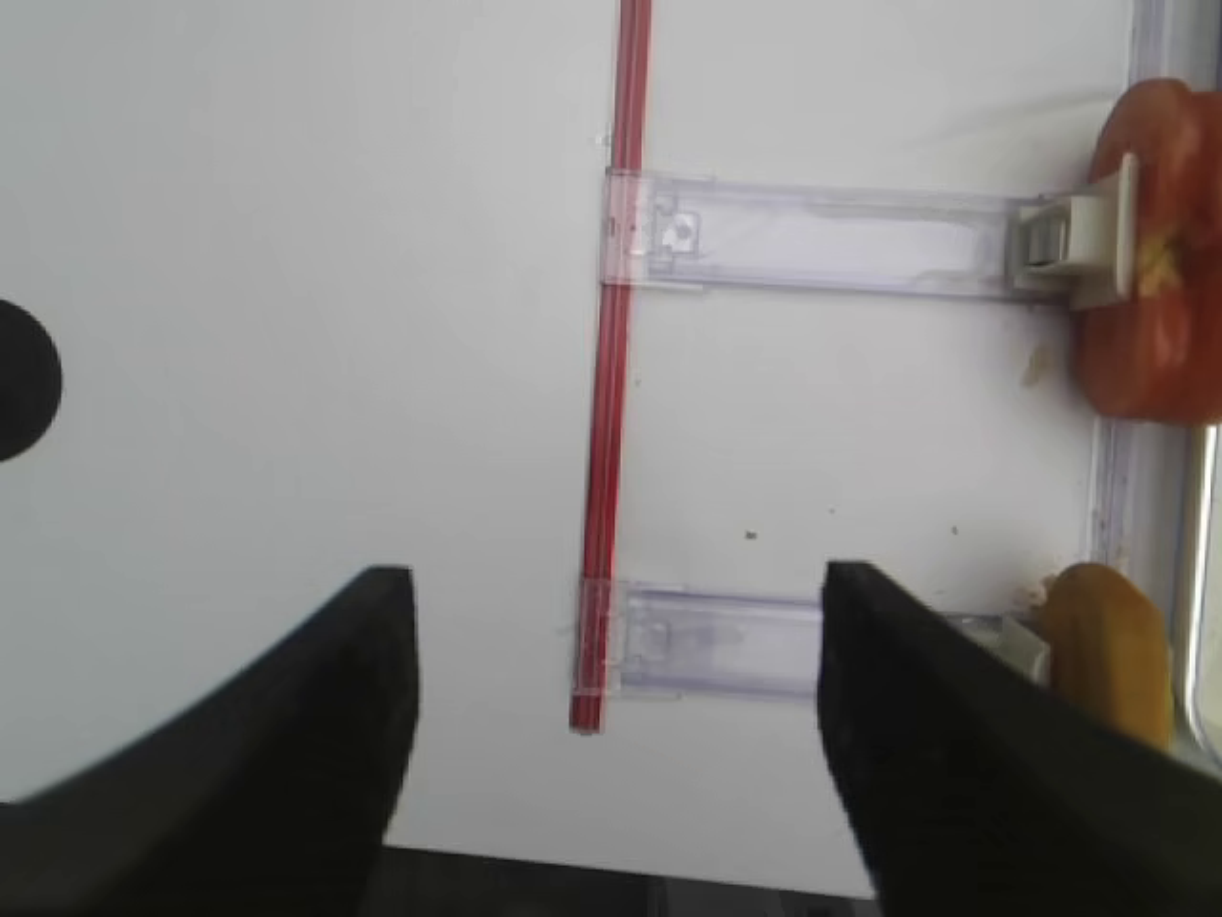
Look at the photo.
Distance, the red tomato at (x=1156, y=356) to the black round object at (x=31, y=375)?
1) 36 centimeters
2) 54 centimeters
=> 1
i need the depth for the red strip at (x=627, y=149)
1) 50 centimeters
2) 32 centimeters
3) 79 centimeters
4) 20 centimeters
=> 2
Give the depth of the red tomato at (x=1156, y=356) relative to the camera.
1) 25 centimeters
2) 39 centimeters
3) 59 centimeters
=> 1
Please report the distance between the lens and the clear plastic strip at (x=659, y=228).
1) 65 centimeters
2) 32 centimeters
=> 2
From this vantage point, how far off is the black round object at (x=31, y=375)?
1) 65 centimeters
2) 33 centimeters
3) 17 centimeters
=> 2
